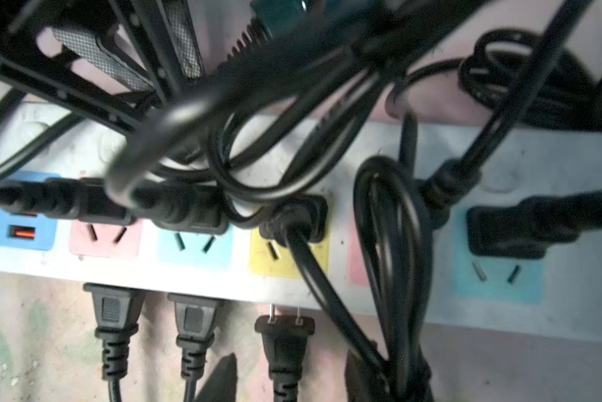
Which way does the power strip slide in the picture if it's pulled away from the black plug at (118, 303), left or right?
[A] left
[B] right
[B] right
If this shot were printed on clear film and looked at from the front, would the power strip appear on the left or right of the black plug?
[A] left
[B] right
[B] right
